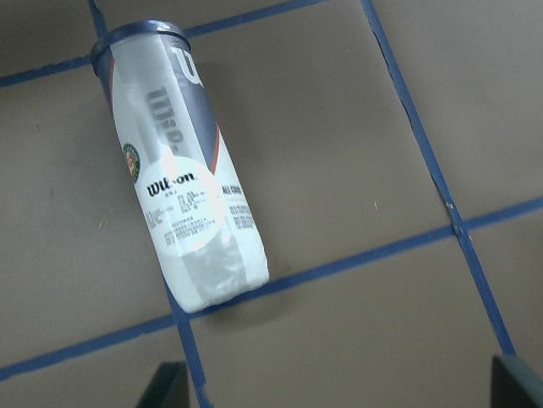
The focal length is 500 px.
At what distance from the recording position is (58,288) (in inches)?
16.02

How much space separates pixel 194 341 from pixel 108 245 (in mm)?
105

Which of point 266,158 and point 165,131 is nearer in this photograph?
point 165,131

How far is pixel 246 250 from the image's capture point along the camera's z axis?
36.2 centimetres

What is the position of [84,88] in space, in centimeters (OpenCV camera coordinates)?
(-16.3, -10.1, 44.2)

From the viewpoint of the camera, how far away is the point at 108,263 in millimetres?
411

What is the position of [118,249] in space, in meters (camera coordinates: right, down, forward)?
(-0.124, 0.037, 0.413)

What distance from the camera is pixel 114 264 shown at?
0.411 meters

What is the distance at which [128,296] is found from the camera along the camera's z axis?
0.405 m

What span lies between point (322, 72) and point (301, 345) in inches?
9.25

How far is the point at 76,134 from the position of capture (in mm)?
433

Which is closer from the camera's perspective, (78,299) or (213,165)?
(213,165)

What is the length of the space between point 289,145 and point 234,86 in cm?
7.3

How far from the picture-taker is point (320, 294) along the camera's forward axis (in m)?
0.403

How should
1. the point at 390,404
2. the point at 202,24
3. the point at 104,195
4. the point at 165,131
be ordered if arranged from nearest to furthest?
the point at 165,131, the point at 390,404, the point at 104,195, the point at 202,24

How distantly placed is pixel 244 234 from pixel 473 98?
0.242 metres

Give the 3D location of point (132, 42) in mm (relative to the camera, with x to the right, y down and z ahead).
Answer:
(-101, -118, 366)

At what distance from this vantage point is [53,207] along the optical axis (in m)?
0.421

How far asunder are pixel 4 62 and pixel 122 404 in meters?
0.308

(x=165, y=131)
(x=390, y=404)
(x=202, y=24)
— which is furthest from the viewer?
(x=202, y=24)

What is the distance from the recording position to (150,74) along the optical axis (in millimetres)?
362

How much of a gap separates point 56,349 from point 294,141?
0.252 m

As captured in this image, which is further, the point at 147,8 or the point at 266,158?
the point at 147,8
